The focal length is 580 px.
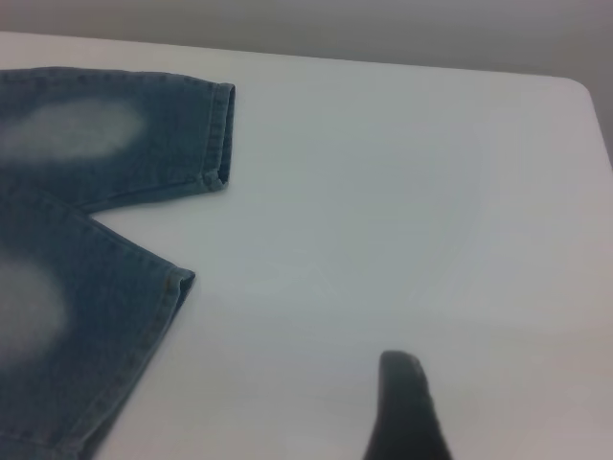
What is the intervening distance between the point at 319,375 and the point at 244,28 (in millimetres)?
536

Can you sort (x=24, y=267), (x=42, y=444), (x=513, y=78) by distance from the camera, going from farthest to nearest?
1. (x=513, y=78)
2. (x=24, y=267)
3. (x=42, y=444)

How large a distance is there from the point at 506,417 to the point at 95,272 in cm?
37.1

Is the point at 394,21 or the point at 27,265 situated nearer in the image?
the point at 27,265

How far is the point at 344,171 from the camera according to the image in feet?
2.059

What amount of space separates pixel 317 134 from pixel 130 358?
12.84 inches

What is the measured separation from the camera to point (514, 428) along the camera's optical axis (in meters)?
0.453

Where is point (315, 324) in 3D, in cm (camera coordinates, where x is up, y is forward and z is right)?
(-7.8, 50.6, 1.2)

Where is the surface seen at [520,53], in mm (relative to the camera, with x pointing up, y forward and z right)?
(245, 792, 295)

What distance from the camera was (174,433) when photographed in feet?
1.475

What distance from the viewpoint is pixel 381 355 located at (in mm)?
487

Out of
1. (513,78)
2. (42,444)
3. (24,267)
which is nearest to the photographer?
(42,444)

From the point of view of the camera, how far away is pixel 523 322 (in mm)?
512

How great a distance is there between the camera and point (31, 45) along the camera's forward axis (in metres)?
0.766

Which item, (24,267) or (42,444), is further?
(24,267)

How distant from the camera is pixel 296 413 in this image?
0.458 metres

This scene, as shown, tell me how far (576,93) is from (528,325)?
0.354 meters

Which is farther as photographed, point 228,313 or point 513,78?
point 513,78

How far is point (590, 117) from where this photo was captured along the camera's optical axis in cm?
69.0

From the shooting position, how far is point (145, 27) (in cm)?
83.5

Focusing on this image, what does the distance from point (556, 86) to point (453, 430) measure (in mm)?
475

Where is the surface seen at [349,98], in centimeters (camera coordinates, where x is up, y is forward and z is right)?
(16.6, 70.9, 5.8)

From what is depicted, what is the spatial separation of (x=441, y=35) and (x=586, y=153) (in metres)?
0.260
